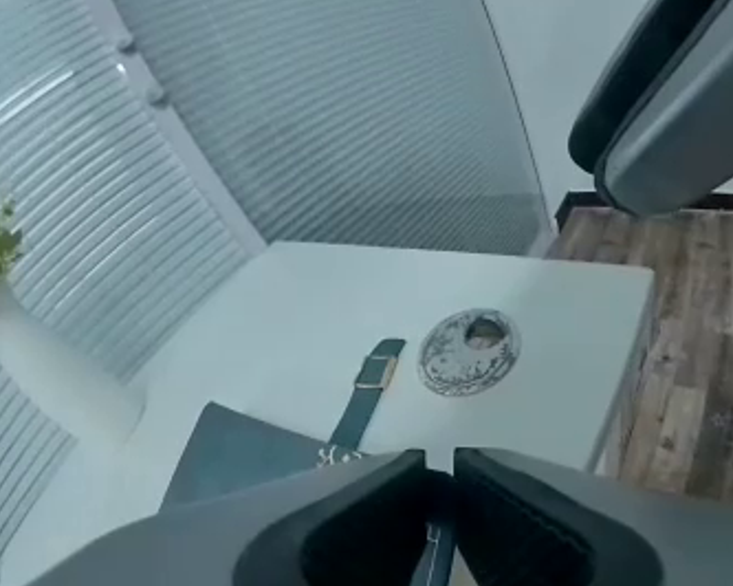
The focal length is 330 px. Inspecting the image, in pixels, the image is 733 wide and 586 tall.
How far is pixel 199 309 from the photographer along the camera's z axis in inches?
21.87

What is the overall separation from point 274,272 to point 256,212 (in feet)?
0.614

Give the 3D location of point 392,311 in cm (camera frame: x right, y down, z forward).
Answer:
(2.0, 1.5, 26.0)

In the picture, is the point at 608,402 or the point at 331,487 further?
the point at 608,402

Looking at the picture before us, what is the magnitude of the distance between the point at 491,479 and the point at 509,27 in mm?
1403

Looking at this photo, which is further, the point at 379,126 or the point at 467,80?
the point at 467,80

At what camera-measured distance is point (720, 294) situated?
27.65 inches

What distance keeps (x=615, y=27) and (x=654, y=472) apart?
54.56 inches

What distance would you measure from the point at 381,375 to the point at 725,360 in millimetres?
1047

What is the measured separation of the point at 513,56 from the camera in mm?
995

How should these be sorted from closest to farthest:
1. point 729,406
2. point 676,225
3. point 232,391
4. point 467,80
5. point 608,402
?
point 608,402 < point 232,391 < point 729,406 < point 467,80 < point 676,225

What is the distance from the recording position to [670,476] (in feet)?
1.689

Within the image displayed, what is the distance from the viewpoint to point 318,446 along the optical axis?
0.180 metres

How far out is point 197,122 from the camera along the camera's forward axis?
521mm

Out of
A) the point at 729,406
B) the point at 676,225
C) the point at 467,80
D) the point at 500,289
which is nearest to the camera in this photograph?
the point at 500,289

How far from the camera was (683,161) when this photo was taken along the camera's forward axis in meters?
0.047

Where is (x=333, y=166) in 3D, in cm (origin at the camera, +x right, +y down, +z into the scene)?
(-7.5, -26.7, 68.5)

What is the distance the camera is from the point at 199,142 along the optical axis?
531 millimetres

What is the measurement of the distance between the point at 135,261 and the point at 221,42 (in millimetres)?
404

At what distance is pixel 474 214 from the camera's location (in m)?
0.990

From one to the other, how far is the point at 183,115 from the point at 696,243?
1.603m

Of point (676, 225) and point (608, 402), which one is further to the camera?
point (676, 225)

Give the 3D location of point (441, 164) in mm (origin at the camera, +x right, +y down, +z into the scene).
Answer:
(201, -363, 872)
